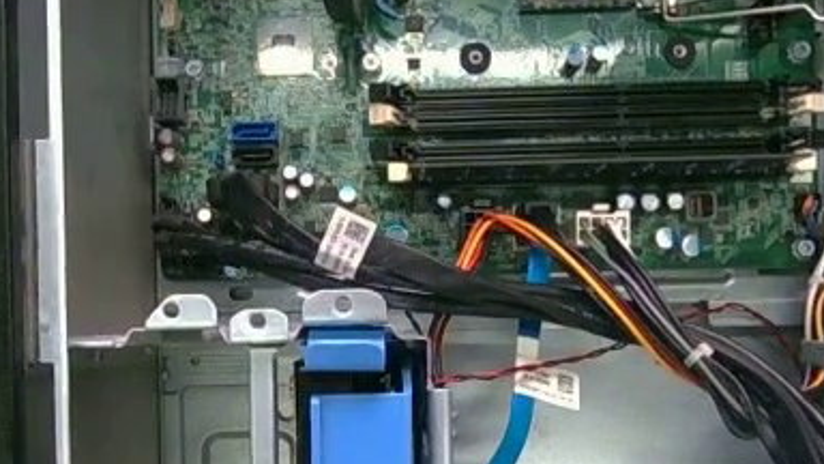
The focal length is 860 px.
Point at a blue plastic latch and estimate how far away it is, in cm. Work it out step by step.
Position in the image: (359, 430)
Endpoints: (310, 446), (413, 446)
Apparent size = 413 − 310 = 103 px
True size ≈ 2.1 cm
Distance from the camera = focal length × true size ÷ apparent size = 860 × 2.1 ÷ 103 = 17.5 cm
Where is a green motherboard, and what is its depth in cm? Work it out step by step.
Position in the image: (434, 104)
Endpoints: (155, 36), (816, 36)
Apparent size = 816 − 155 = 661 px
True size ≈ 24.5 cm
Distance from the camera = focal length × true size ÷ apparent size = 860 × 24.5 ÷ 661 = 31.9 cm
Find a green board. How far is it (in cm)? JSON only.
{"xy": [262, 50], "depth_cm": 31.9}
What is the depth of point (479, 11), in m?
0.317
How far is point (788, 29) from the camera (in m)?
0.311
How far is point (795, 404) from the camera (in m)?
0.243
